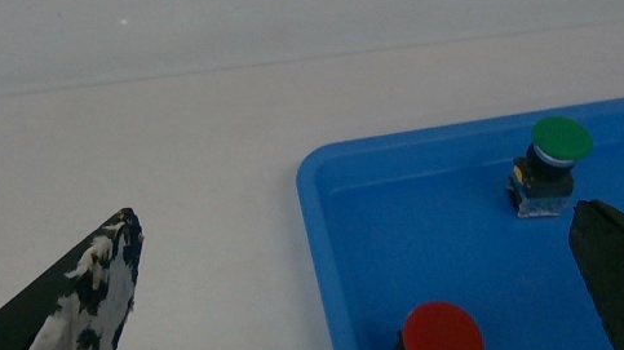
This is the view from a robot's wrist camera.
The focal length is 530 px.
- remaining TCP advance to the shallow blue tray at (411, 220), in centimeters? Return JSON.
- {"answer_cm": 21.7}
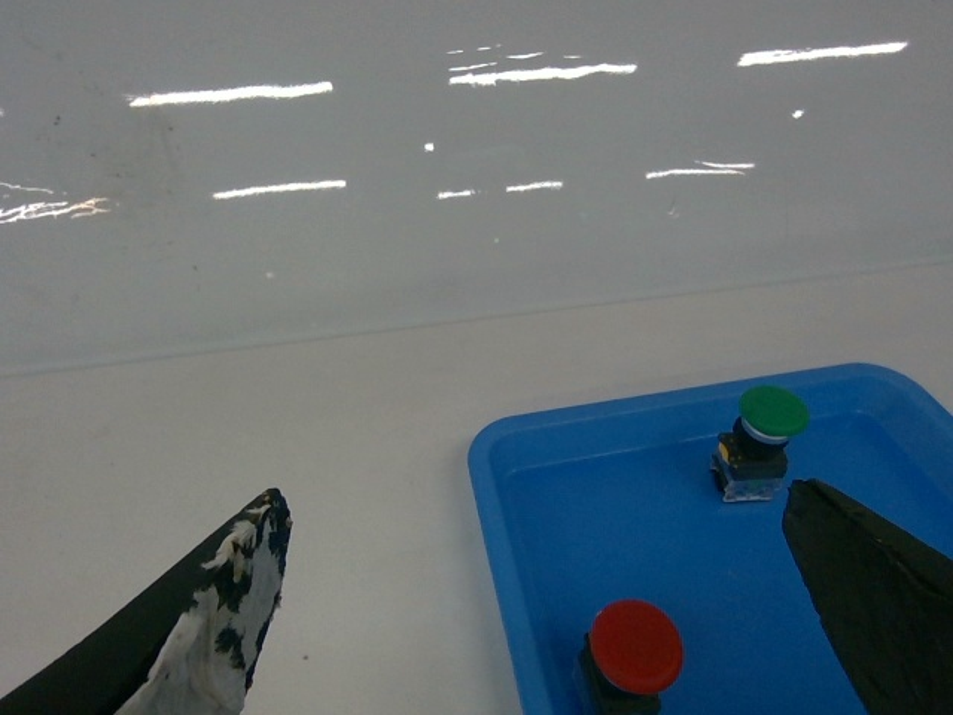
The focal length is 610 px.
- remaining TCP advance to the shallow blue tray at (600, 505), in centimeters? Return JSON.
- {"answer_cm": 21.6}
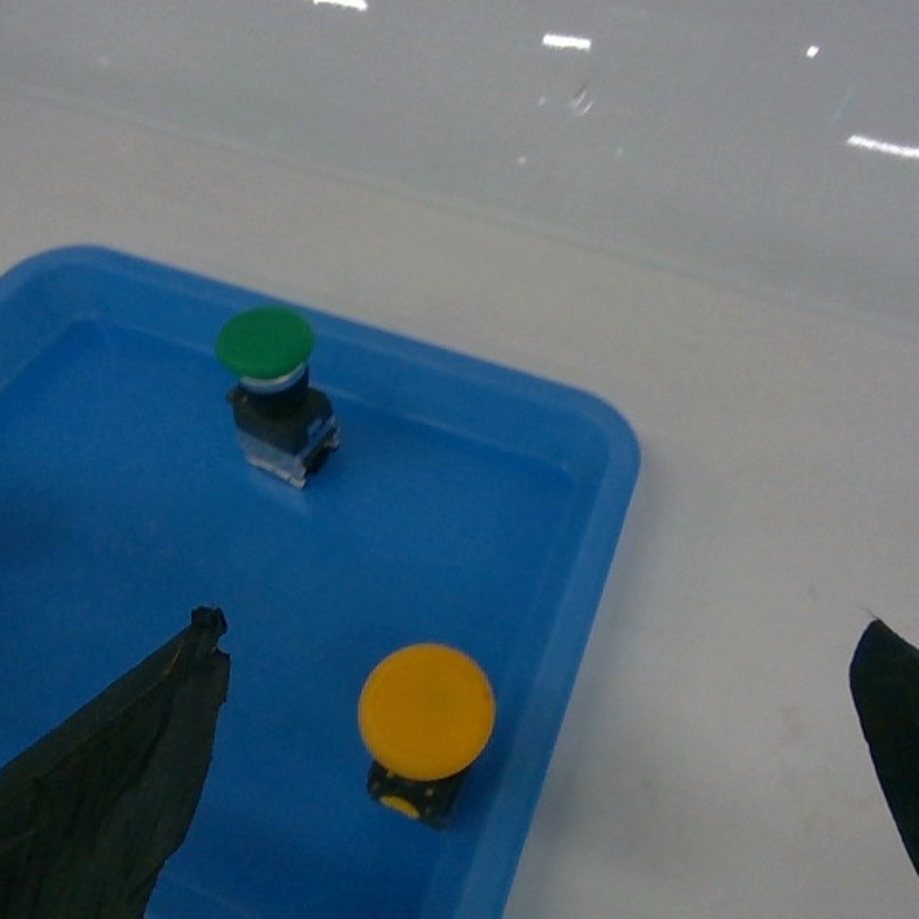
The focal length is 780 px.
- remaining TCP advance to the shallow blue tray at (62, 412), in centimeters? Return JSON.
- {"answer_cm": 26.2}
